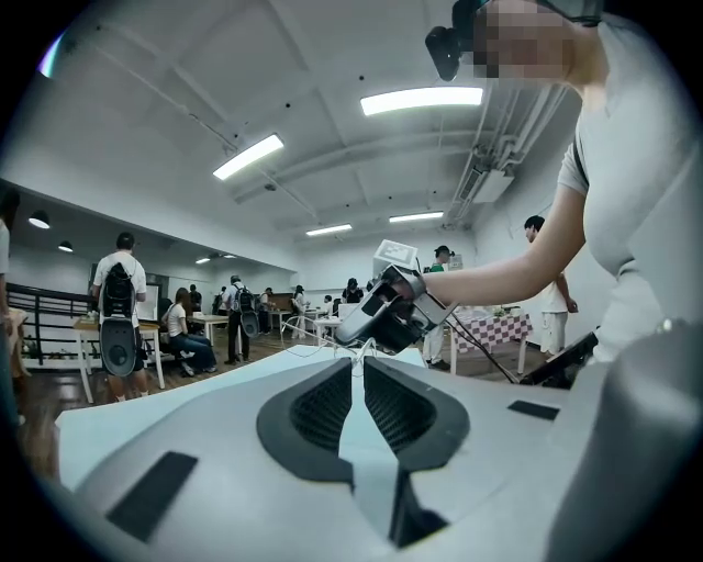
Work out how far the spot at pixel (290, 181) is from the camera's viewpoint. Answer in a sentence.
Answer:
I'd estimate 3.05 m.
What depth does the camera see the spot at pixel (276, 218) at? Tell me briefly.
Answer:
4.54 m, roughly.
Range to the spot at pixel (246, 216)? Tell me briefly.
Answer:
3.75 m or so.
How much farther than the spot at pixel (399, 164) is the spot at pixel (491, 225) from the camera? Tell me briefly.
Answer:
0.61 m behind.
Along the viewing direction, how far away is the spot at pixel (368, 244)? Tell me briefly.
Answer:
5.48 m or so.
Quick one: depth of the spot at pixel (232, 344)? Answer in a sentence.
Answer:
It's 2.46 m away.
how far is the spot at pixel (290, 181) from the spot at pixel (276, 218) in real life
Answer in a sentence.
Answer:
They're about 1.81 m apart.
